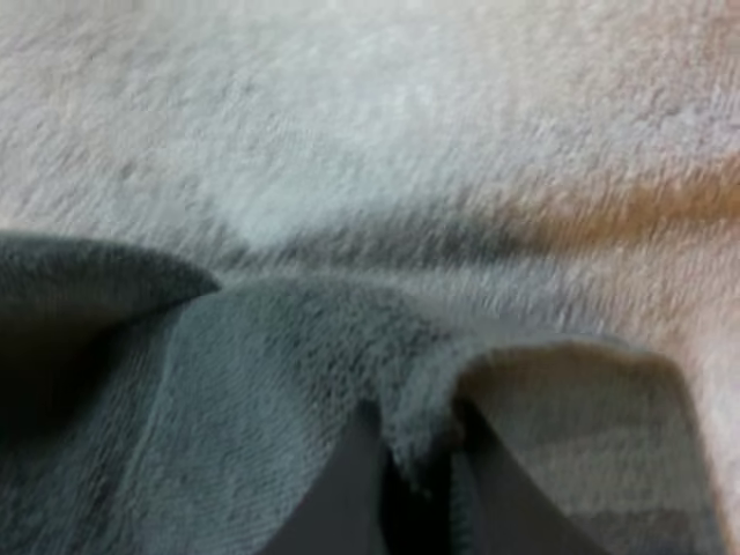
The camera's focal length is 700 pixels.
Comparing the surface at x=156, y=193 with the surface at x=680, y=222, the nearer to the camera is the surface at x=680, y=222.
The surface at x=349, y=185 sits 27.2 centimetres from the camera.
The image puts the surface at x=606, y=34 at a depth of 24.3 centimetres.
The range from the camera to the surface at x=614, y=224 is 24.8 centimetres.
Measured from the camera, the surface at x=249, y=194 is 28.4 centimetres away.
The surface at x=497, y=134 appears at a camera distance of 25.6 centimetres.
